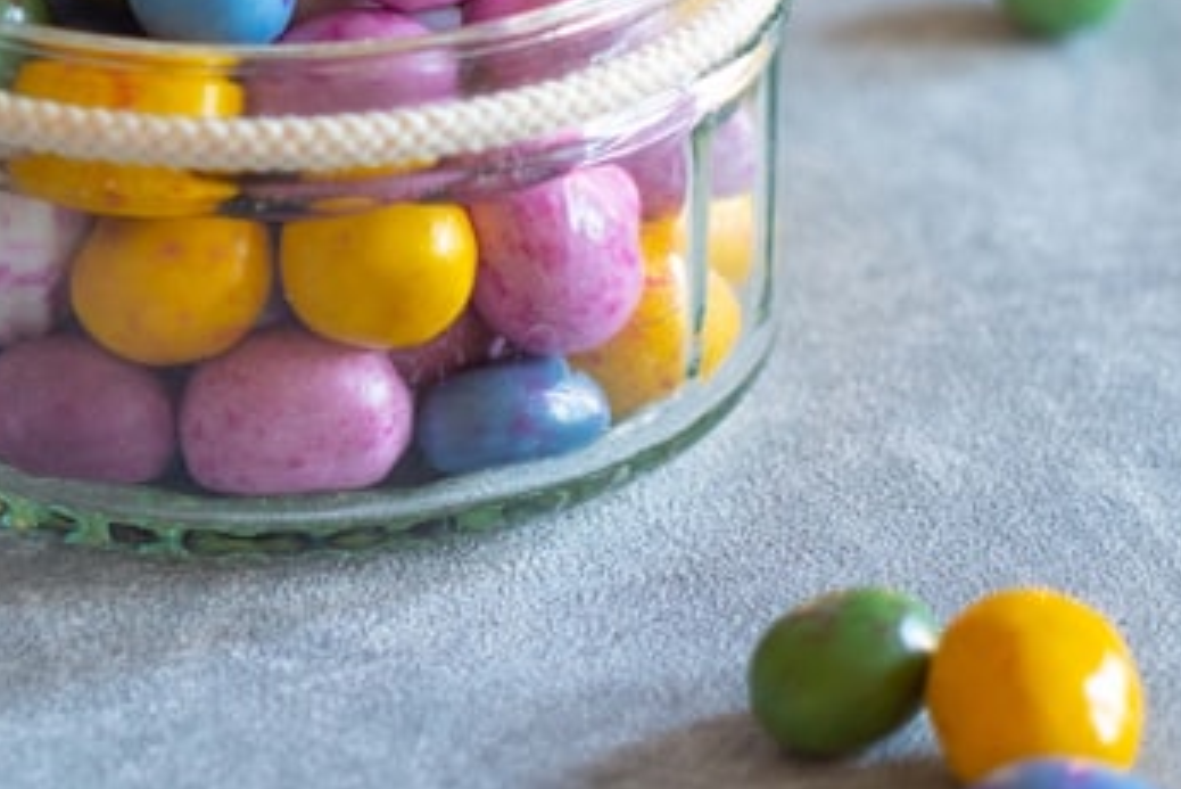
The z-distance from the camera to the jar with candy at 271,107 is 42 centimeters.
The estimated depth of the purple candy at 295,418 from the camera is 42 centimeters.
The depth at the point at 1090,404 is 46 centimeters.
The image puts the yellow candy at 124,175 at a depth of 42 centimeters.
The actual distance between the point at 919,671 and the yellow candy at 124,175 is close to 7 centimeters.
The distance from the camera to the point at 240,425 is 43 centimeters.
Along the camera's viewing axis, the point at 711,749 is 41 centimeters out.
